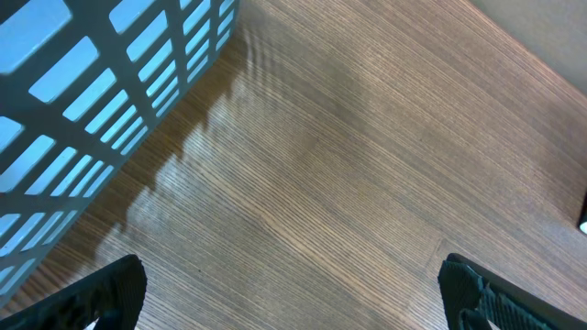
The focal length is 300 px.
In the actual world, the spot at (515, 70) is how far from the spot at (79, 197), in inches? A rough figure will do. about 19 in
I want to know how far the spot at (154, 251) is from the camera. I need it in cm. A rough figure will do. about 25 cm
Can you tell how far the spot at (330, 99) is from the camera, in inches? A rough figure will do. about 12 in
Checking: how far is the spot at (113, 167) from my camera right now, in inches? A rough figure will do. about 8 in
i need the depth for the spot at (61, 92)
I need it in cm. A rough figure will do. about 11 cm
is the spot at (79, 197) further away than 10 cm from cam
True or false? true
